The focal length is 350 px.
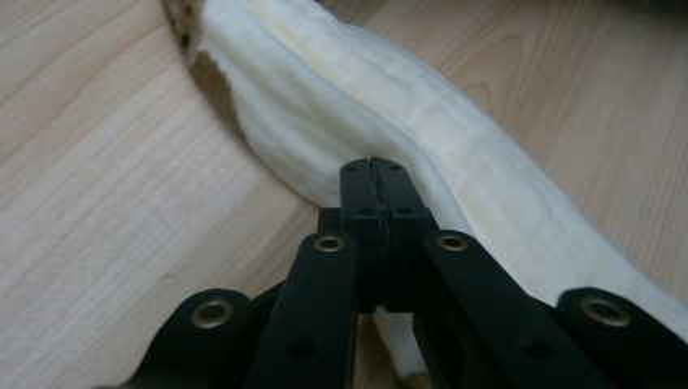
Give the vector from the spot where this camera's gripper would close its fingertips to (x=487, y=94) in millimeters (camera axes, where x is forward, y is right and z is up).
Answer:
(31, 49, 43)

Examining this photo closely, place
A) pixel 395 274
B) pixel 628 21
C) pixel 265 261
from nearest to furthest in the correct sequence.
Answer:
pixel 395 274 < pixel 265 261 < pixel 628 21

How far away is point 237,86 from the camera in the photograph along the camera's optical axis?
3.90 inches

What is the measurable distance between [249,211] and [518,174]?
0.278 ft

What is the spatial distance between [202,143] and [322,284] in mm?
74

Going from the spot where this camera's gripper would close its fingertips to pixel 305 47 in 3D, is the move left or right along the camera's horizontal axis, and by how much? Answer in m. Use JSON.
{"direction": "left", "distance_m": 0.021}

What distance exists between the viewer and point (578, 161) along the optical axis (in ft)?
0.45

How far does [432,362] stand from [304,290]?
0.03 meters

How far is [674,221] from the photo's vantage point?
5.28 inches

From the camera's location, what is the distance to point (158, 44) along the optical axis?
0.415 feet

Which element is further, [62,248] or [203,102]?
[203,102]

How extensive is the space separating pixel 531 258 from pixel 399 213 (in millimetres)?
48

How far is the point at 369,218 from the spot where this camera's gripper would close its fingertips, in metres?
0.03

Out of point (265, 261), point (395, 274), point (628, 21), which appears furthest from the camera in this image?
point (628, 21)

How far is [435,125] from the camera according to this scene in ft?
0.36

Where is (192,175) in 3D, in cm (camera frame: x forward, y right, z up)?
(11.0, -4.8, 0.6)

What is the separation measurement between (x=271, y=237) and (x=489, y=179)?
0.223 ft

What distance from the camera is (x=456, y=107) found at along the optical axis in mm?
114

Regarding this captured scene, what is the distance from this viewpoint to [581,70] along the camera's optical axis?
15.8cm

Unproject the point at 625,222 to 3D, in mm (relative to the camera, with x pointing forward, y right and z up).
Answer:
(130, 105, -10)

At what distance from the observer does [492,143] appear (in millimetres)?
112

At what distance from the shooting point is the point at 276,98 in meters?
0.10

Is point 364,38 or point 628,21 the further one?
point 628,21

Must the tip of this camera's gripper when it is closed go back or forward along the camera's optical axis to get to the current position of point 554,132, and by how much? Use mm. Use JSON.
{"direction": "forward", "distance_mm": 30}

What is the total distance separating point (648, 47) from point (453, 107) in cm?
13.7

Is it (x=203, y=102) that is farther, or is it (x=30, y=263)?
(x=203, y=102)

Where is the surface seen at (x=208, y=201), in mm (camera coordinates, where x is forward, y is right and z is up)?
(108, -42, -2)
